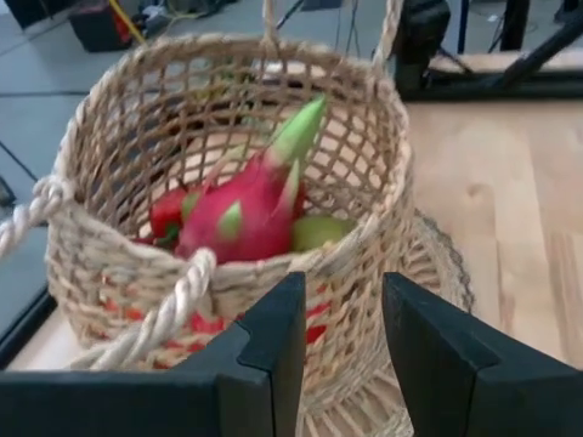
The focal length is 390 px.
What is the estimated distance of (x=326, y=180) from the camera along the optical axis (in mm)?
478

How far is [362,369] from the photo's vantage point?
32.6 cm

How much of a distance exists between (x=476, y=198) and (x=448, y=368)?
0.45 m

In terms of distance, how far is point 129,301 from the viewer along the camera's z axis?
231 mm

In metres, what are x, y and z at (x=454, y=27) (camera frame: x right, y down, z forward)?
(0.732, -0.856, 1.729)

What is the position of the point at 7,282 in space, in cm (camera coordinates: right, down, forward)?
(-128.3, 28.9, 181.2)

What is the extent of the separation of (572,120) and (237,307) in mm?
570

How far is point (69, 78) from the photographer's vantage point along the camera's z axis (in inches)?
144.88

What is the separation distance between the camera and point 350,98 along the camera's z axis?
35.2 centimetres

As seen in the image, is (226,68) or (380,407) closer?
(380,407)

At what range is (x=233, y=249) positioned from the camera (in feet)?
0.98

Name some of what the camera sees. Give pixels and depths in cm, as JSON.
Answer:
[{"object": "pink dragon fruit", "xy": [239, 213], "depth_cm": 29.3}]

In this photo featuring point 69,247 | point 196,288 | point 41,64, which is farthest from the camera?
point 41,64

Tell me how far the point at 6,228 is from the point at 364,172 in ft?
1.05

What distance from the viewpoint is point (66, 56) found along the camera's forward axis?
4.17 m

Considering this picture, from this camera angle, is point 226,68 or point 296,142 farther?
point 226,68

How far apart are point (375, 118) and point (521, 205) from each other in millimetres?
237

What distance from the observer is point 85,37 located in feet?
12.93
